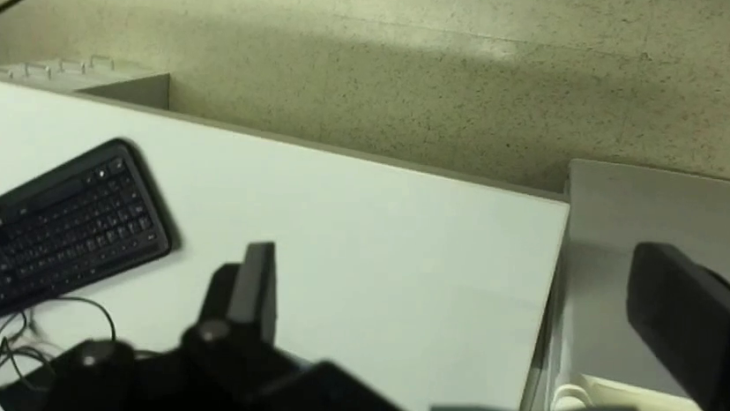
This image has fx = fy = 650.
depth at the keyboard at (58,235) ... 878 millimeters
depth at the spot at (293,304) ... 799 millimeters
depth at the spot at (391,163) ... 712 millimeters
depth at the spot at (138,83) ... 1604 millimeters
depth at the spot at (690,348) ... 139 millimeters
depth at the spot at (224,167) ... 777 millimeters
